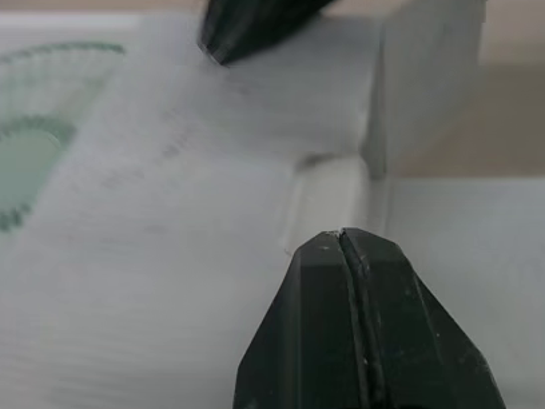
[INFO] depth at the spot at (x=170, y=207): 144 millimeters.
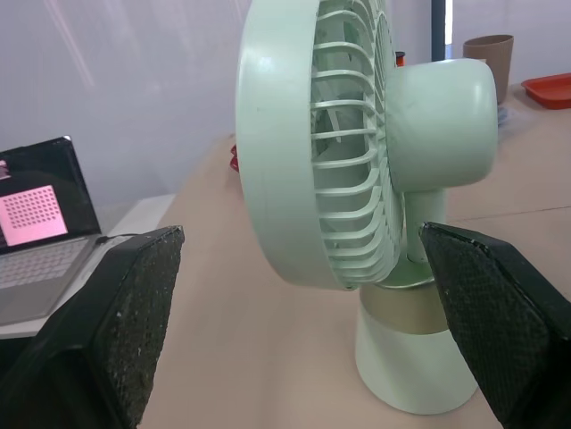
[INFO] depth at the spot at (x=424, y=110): 129 millimeters.
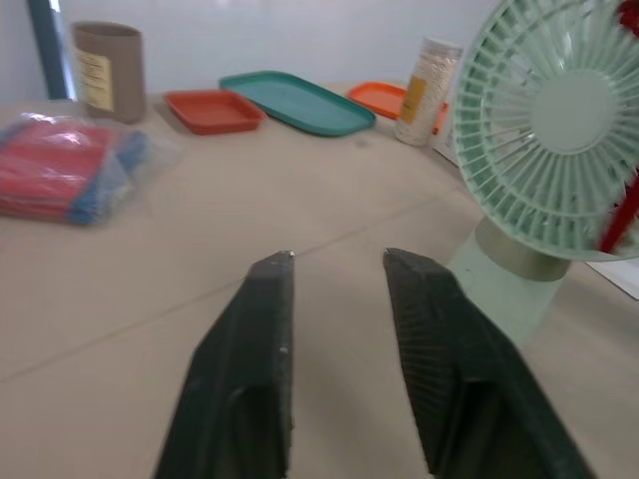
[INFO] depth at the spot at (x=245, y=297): 72 millimeters.
